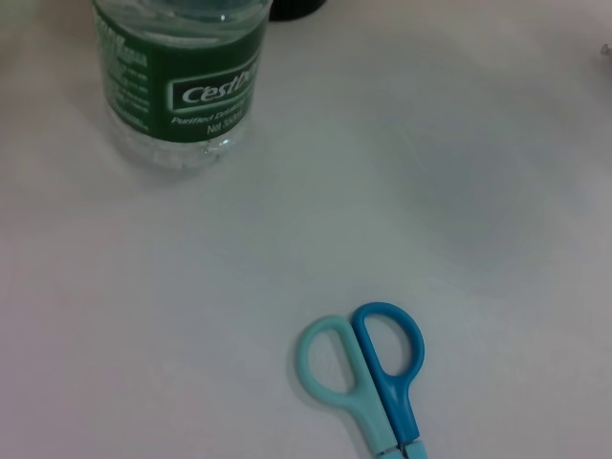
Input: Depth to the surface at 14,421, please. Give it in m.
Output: 0.199
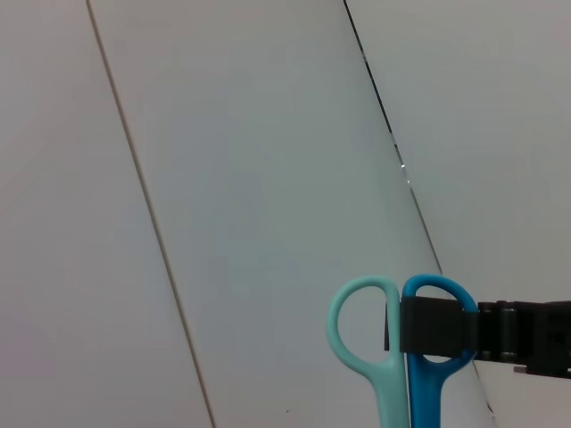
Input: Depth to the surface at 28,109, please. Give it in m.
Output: 0.411
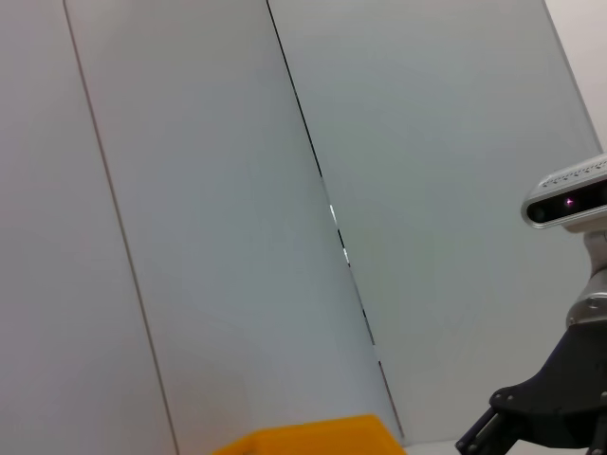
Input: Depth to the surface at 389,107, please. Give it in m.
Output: 0.897
